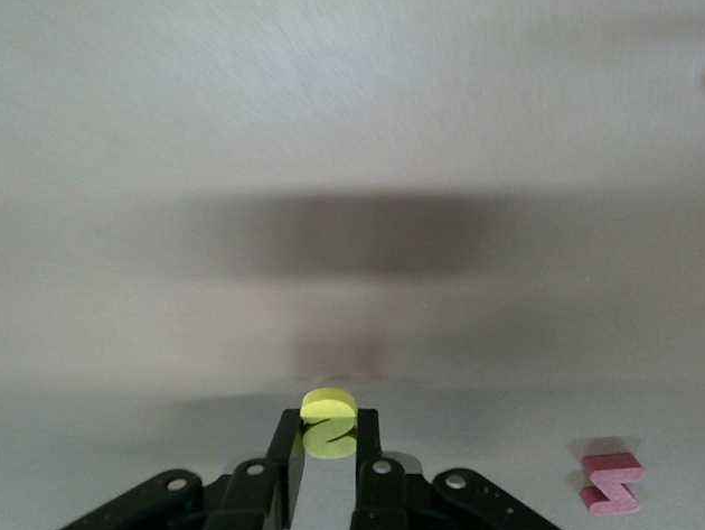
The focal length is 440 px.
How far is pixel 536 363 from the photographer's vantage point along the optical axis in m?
0.164

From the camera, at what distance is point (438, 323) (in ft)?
0.524

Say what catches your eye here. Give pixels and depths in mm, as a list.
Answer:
- pink letter (611, 485): 173 mm

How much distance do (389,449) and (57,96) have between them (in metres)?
0.173

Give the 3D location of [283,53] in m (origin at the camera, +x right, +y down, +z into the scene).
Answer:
(-0.021, -0.065, 0.134)

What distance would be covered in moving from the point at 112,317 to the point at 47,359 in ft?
0.106

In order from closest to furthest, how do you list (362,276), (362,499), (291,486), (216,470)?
(362,499), (291,486), (362,276), (216,470)

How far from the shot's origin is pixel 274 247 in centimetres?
15.1

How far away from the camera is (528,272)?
15.4 cm

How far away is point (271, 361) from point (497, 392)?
0.291 ft

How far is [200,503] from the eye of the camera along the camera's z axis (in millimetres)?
109

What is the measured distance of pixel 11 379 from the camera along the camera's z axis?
16.6 cm

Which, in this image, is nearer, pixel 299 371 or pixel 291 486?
pixel 291 486

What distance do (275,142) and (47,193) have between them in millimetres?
80

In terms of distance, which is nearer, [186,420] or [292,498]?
[292,498]

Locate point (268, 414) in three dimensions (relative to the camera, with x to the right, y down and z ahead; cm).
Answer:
(-3.3, 5.9, 17.1)

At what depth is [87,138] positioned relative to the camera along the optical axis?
5.55 inches

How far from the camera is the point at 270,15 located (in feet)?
0.429
